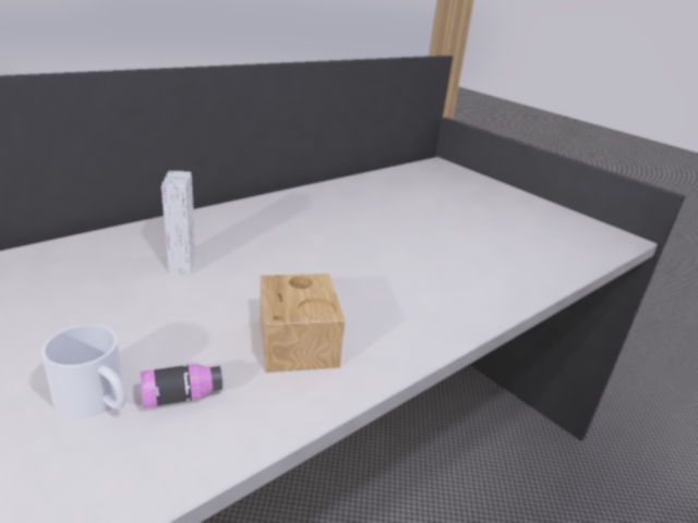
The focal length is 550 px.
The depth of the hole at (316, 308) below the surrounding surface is 0.6 cm.
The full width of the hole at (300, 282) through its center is 3.5 cm.
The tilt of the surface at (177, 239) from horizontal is 90°.
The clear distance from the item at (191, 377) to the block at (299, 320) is 6.0 cm.
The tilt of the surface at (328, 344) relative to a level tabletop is 90°.
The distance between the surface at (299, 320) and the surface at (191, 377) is 14.7 cm.
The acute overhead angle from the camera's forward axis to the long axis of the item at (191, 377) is 68°.
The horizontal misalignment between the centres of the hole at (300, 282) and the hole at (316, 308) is 6.8 cm.
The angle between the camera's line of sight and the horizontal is 29°.
